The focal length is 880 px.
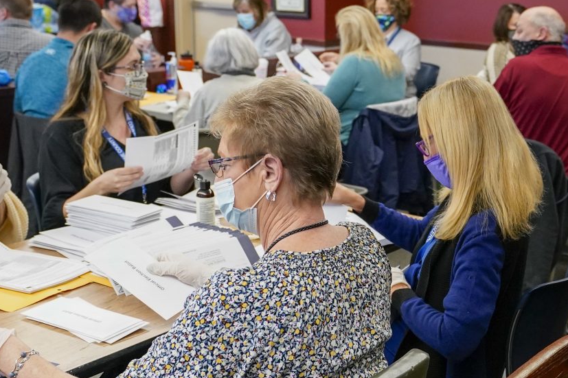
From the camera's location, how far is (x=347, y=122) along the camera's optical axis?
4.55 meters

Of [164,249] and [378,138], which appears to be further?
[378,138]

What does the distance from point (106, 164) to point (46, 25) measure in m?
5.29

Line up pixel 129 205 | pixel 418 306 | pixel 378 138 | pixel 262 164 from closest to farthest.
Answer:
1. pixel 262 164
2. pixel 418 306
3. pixel 129 205
4. pixel 378 138

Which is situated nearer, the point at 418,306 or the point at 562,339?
the point at 562,339

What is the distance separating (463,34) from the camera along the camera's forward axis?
24.8ft

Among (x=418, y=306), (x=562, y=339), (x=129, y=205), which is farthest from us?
(x=129, y=205)

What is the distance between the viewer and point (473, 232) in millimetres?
2031

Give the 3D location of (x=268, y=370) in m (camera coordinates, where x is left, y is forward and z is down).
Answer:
(0.02, 1.37, 0.28)

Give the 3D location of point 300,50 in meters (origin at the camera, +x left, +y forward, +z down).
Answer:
(-0.15, 7.19, -1.12)

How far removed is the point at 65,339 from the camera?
1.83m

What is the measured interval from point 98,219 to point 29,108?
1995 millimetres

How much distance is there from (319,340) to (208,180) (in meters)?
1.68

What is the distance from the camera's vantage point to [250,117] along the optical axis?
1.59m

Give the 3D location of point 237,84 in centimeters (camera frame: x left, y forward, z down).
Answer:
(22, 440, -52)

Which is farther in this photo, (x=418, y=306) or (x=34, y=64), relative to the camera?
(x=34, y=64)

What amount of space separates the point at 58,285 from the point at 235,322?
900 millimetres

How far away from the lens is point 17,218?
8.37 feet

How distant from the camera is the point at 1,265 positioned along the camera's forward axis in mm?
2234

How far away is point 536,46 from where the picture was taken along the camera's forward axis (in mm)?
4000

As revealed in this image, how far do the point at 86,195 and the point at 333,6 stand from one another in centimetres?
508

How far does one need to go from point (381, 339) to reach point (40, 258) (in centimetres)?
108

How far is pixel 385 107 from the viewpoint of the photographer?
405cm
